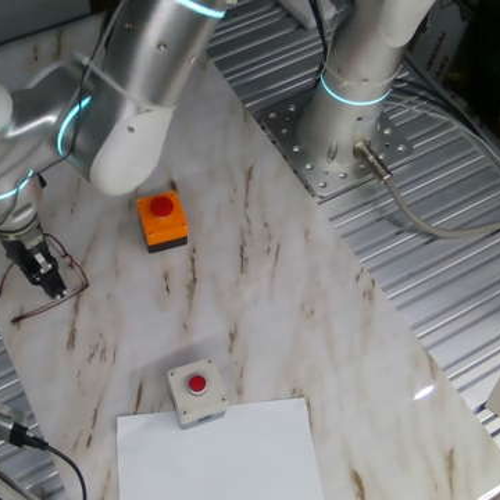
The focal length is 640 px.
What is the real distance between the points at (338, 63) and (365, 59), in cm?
5.2
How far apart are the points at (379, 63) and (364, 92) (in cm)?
6.6
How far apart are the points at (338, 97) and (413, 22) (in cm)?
18.0
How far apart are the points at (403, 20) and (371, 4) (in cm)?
5.1
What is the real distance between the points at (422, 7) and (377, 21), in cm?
6.8
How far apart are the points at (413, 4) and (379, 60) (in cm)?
11.3
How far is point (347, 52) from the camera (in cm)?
100.7
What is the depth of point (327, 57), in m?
1.064
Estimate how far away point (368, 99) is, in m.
1.079
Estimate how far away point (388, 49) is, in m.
0.978
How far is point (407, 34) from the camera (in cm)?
96.8
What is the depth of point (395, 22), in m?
0.917
